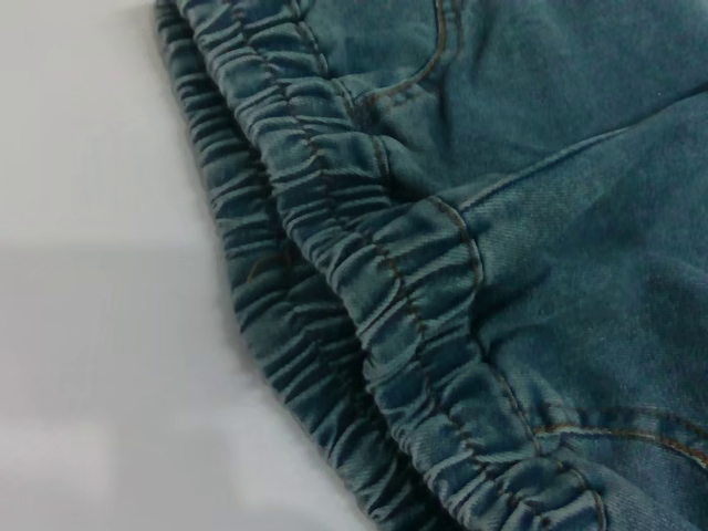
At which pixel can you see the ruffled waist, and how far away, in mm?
(365, 288), 203 mm

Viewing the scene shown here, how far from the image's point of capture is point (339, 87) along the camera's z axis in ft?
0.785

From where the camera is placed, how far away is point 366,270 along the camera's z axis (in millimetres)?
204

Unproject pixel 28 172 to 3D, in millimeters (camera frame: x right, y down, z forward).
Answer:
(-99, -30, 213)

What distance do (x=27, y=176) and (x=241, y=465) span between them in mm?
111

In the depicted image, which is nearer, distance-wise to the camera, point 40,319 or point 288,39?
point 40,319

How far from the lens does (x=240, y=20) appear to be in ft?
0.770

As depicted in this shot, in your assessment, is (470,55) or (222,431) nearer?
(222,431)

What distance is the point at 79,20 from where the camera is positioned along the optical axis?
0.777 ft

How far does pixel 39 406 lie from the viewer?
188mm

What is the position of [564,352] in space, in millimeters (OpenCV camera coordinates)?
(71, 27, 220)

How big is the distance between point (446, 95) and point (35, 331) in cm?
16.2

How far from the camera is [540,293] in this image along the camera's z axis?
22.5 centimetres

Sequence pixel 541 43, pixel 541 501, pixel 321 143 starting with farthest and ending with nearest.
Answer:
pixel 541 43, pixel 321 143, pixel 541 501

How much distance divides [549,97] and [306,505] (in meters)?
0.176

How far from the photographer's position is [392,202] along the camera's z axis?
0.749ft

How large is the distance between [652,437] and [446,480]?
0.255 feet

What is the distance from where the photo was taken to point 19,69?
22.5 centimetres
